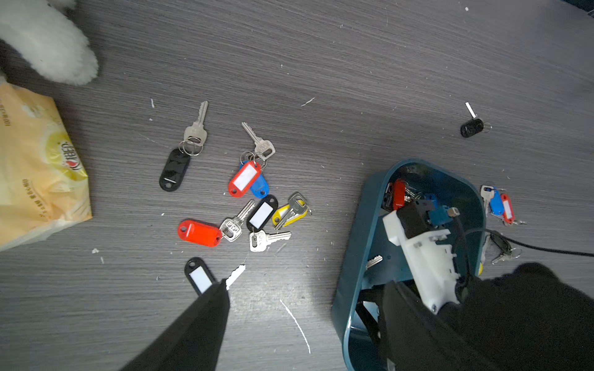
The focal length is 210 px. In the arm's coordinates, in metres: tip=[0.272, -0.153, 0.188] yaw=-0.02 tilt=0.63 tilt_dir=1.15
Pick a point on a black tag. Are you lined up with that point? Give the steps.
Black tag: pixel (178, 161)
Where the gripper would land if lowered vertically: (263, 237)
Offset right in the picture ~ -0.100 m
Offset up in the picture ~ 0.085 m
Picture right, in the arm's axes = (cos(yaw), sin(yaw)) = (cos(-0.02), sin(-0.02)) = (1.000, -0.020)
Picture up, in the arm's axes = (-sin(yaw), cos(yaw)) = (0.020, 1.000)
Move = offset right * picture right + offset up * picture up = -0.100 * (1.000, -0.020) + 0.085 * (0.020, 1.000) = (-0.098, 0.087) m
Target = tip + move = (0.272, -0.153) + (-0.098, 0.087) = (0.174, -0.066) m
Length of the move = sqrt((-0.098)**2 + 0.087**2) = 0.131 m
Lined up (within 0.02 m)? 0.131 >= 0.02, so no
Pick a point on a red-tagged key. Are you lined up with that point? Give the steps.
Red-tagged key: pixel (205, 235)
Where the gripper would land if lowered vertically: (263, 237)
Offset right in the picture ~ -0.068 m
Offset up in the picture ~ 0.005 m
Picture right, in the arm's axes = (cos(yaw), sin(yaw)) = (cos(-0.02), sin(-0.02)) = (1.000, -0.020)
Picture up, in the arm's axes = (-sin(yaw), cos(yaw)) = (0.020, 1.000)
Move = offset right * picture right + offset up * picture up = -0.068 * (1.000, -0.020) + 0.005 * (0.020, 1.000) = (-0.068, 0.006) m
Target = tip + move = (0.272, -0.153) + (-0.068, 0.006) = (0.204, -0.147) m
Length of the move = sqrt((-0.068)**2 + 0.006**2) = 0.068 m
Lined up (within 0.02 m)? 0.068 >= 0.02, so no
